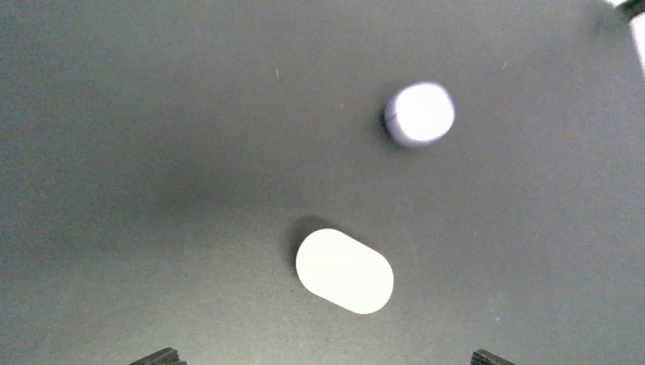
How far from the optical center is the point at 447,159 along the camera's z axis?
0.28 metres

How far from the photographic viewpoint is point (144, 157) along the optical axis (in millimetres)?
175

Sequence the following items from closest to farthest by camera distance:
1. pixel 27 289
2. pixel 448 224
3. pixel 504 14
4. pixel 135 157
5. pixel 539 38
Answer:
pixel 27 289 < pixel 135 157 < pixel 448 224 < pixel 504 14 < pixel 539 38

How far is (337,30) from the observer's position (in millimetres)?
254

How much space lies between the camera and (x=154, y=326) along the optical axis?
162 millimetres

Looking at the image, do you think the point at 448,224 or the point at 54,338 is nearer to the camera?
the point at 54,338

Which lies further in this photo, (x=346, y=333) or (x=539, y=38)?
(x=539, y=38)

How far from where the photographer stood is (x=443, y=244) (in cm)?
25.8

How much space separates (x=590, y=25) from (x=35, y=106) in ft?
2.13

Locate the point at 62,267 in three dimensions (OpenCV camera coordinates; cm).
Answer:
(-12.1, 3.8, 15.0)

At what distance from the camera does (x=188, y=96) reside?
192mm

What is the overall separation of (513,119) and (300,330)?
0.973 ft

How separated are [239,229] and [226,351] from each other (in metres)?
0.07

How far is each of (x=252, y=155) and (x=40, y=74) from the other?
0.11 metres

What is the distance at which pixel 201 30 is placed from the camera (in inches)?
8.04

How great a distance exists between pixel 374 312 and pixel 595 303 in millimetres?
277

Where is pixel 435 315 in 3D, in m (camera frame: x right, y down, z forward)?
(0.081, 0.095, 0.241)

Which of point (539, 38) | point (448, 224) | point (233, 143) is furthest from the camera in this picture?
point (539, 38)

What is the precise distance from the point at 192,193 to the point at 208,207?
0.01m

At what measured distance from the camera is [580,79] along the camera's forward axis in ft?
1.41

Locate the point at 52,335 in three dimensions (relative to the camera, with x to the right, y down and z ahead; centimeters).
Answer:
(-12.0, 6.6, 14.4)

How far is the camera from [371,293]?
0.687 feet
